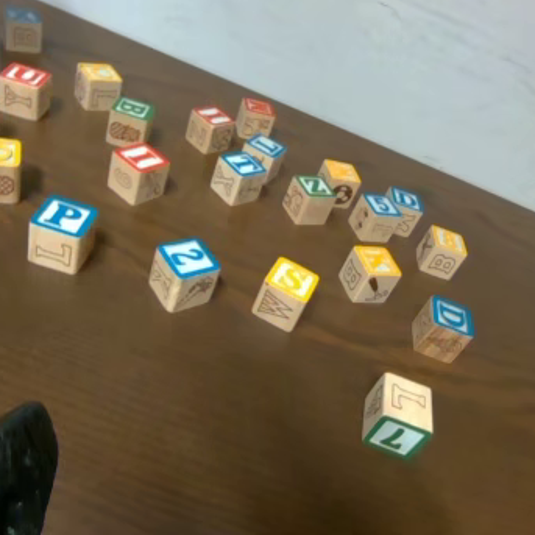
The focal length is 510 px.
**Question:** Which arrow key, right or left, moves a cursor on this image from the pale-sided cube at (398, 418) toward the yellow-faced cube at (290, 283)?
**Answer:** left

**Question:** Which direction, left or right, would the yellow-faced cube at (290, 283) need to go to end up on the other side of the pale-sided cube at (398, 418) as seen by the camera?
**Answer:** right

